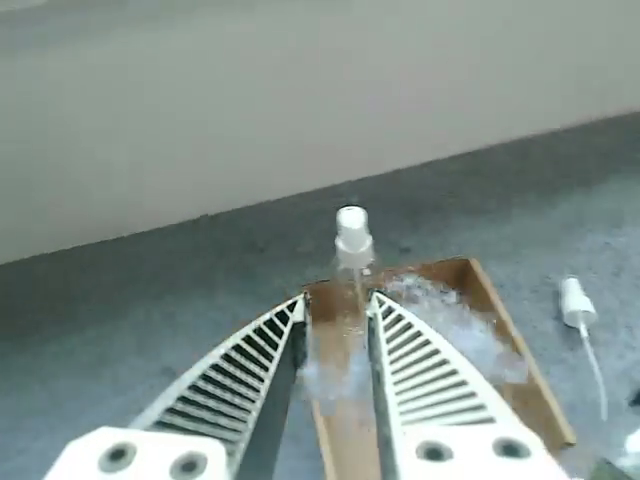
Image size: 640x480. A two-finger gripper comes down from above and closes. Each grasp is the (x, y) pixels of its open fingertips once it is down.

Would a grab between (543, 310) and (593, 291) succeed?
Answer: Yes

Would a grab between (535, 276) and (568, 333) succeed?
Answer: No

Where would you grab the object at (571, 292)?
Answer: [[544, 306], [595, 297]]

